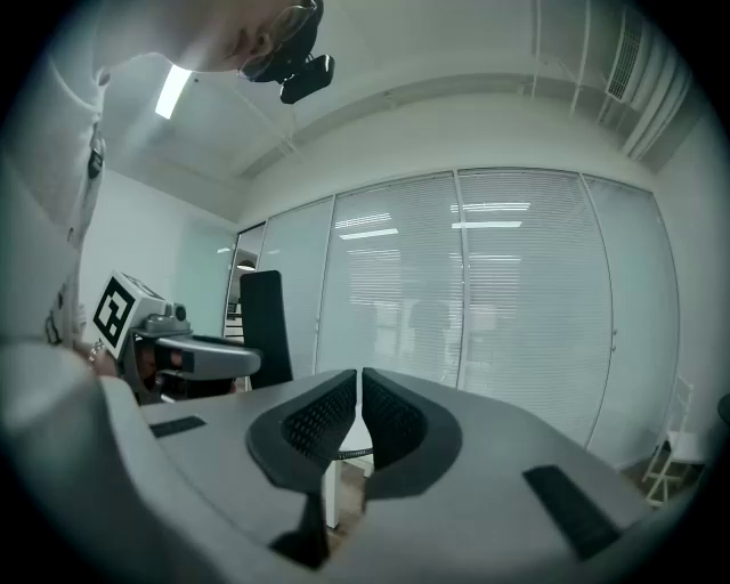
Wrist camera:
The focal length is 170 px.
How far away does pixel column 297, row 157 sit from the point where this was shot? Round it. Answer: The depth is 2.06 m.
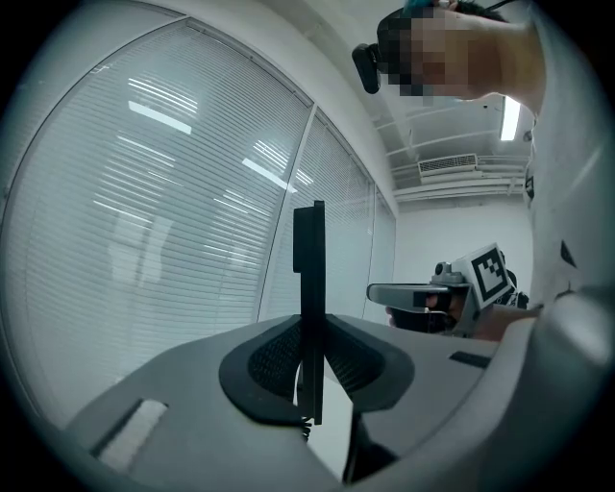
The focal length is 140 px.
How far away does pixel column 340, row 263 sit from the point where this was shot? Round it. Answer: The depth is 1.00 m.
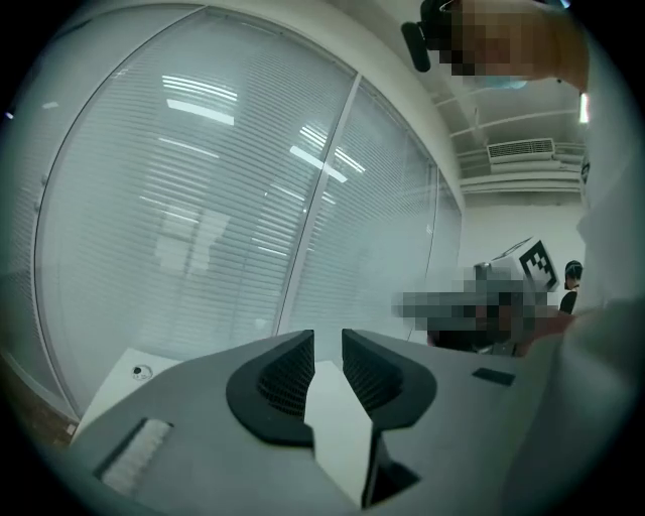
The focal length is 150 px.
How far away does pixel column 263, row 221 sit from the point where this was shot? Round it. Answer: The depth is 0.49 m.
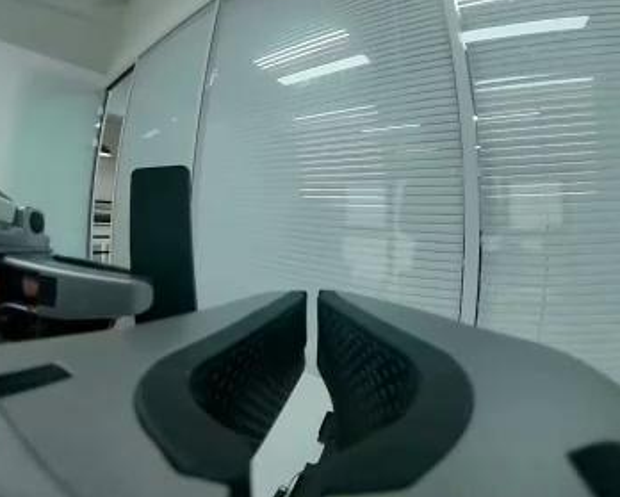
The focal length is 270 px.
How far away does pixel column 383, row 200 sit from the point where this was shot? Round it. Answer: The depth is 0.70 m.
